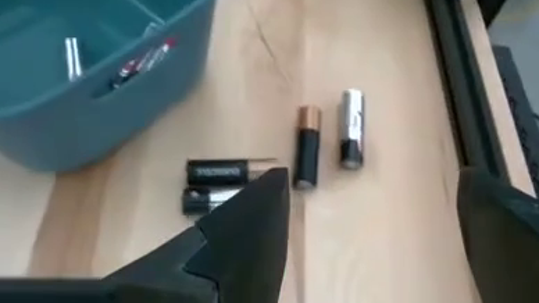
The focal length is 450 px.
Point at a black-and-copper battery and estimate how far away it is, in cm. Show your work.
Position in the image: (309, 111)
Endpoints: (304, 190), (310, 106)
Size in the image = √((310 − 304)² + (190 − 106)²) = 84 px
Real size ≈ 5.0 cm
Depth = focal length × real size ÷ size in the image = 450 × 5.0 ÷ 84 = 26.8 cm
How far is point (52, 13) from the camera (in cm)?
28.4
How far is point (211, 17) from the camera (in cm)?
22.6
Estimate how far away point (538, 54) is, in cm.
154.8
